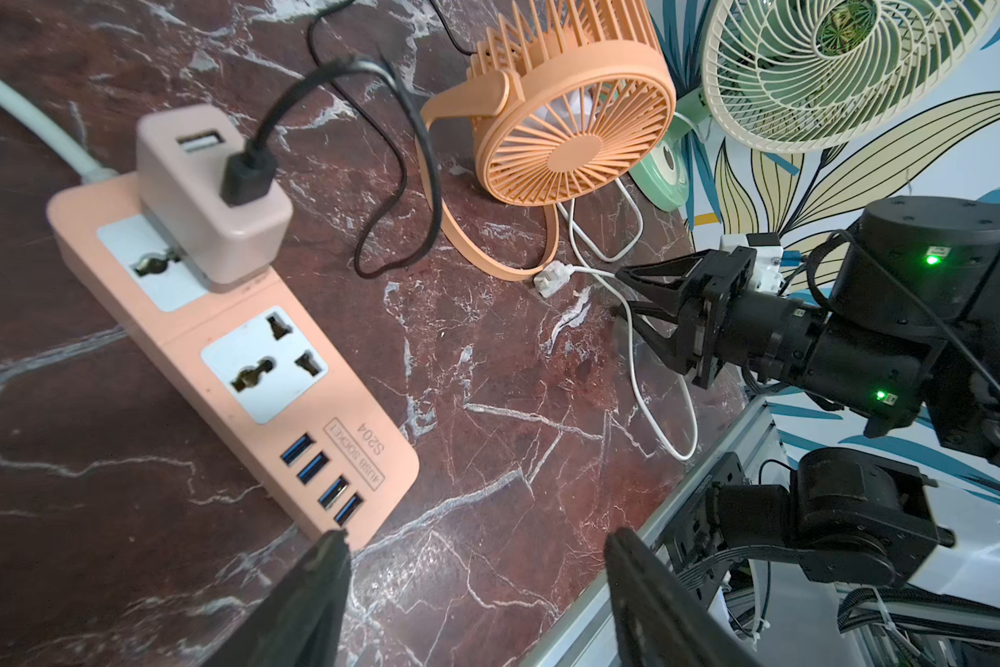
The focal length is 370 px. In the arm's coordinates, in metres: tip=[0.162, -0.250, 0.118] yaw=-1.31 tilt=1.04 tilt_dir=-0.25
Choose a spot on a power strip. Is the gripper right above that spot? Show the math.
Power strip: at (241, 351)
Spot straight below the gripper: (351, 524)
Offset right in the picture ≈ -0.051 m
Offset up in the picture ≈ 0.058 m
Picture right, in the arm's axes = (cos(yaw), sin(yaw)) = (cos(-1.31), sin(-1.31)) = (0.258, -0.966)
Picture up, in the arm's axes = (-sin(yaw), cos(yaw)) = (0.966, 0.258)
Move = offset right · picture right + offset up · picture up = -0.051 · (0.258, -0.966) + 0.058 · (0.966, 0.258) = (0.043, 0.064) m
New position = tip + move = (0.162, -0.250) + (0.043, 0.064) = (0.205, -0.186) m
Distance to move = √(0.043² + 0.064²) = 0.077 m
Lined up (within 0.02 m)? 0.077 ≥ 0.02, so no
